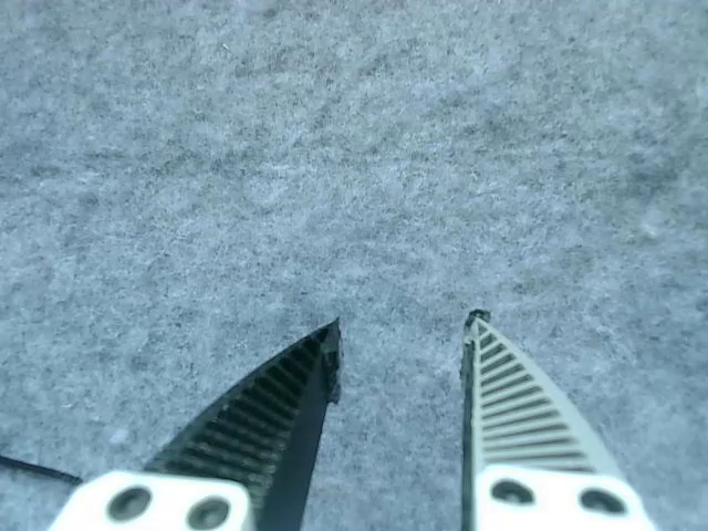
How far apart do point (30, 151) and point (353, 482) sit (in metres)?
0.153

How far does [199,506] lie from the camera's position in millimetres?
74

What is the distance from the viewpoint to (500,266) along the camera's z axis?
147 millimetres

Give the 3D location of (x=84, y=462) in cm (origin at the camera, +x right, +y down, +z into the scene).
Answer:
(-8.1, 6.0, 15.1)

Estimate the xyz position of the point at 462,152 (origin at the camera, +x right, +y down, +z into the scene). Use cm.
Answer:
(3.4, -3.5, 15.4)

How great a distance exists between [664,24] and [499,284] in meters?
0.097

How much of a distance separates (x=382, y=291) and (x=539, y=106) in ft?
0.244

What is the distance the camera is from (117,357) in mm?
155

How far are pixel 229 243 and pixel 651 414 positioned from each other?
5.12 inches

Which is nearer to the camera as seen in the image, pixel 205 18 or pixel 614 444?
pixel 614 444

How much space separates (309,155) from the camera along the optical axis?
160 millimetres

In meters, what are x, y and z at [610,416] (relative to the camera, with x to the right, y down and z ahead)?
(0.070, 0.041, 0.136)

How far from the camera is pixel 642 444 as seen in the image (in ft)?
0.440

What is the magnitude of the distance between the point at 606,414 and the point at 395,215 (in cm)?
8.1

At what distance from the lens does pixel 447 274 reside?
14.8cm

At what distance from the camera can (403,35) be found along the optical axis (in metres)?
0.163

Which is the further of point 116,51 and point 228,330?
point 116,51

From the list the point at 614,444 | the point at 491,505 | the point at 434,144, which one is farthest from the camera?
the point at 434,144

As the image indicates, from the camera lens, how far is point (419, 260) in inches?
5.89

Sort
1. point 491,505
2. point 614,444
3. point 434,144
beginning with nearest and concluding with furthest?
point 491,505, point 614,444, point 434,144

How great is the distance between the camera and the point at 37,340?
0.160 m

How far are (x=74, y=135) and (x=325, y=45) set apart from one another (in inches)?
3.57

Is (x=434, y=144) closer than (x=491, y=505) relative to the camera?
No
